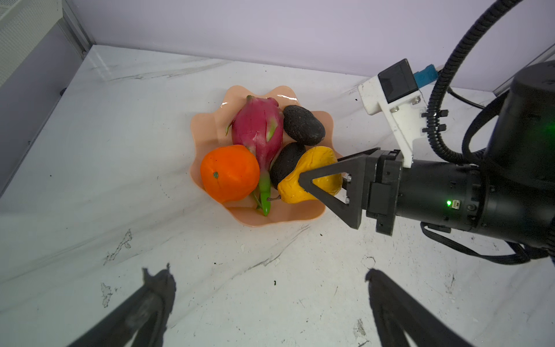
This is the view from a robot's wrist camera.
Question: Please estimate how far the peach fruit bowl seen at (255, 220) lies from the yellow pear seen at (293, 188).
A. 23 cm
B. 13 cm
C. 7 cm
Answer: C.

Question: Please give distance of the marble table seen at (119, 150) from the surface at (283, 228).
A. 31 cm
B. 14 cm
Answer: A.

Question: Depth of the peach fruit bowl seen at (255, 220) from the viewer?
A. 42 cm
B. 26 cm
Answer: B.

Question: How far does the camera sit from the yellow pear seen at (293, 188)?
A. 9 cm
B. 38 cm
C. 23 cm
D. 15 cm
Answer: C.

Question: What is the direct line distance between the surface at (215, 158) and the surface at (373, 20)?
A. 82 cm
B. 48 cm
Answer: B.

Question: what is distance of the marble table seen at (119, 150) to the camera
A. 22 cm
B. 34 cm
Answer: B.

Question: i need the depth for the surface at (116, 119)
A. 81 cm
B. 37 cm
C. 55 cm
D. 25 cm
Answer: B.

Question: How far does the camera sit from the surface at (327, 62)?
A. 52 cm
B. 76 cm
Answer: A.

